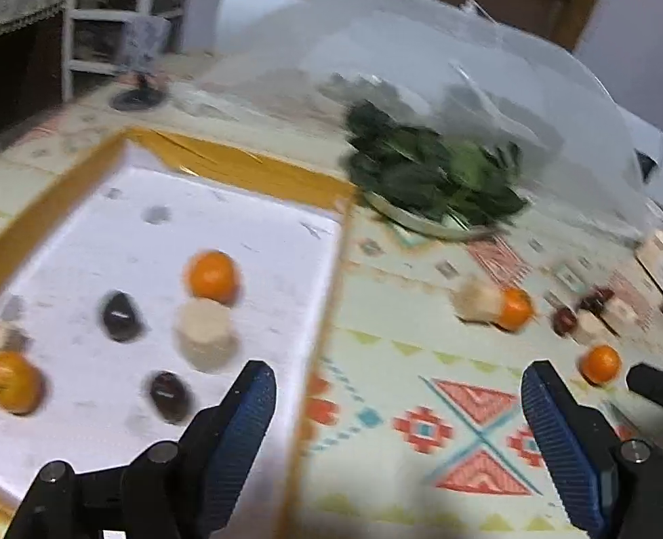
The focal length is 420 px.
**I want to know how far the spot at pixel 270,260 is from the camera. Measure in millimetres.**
322 millimetres.

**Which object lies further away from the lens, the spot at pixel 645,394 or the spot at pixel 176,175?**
The spot at pixel 176,175.

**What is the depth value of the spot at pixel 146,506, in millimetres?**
65 millimetres.

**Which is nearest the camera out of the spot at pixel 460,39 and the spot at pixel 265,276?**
The spot at pixel 265,276.

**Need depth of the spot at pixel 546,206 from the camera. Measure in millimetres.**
498 millimetres.

